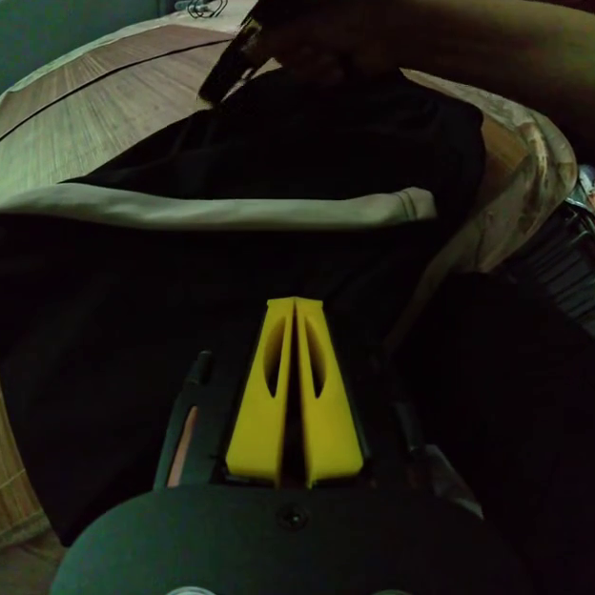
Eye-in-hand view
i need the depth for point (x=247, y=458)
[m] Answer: 0.06 m
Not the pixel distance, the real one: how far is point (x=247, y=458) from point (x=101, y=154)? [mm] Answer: 489 mm
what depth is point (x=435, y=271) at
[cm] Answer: 28 cm
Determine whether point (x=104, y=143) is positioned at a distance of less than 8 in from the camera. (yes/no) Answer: No
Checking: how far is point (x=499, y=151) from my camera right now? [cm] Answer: 42 cm
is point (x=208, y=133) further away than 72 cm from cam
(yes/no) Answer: No
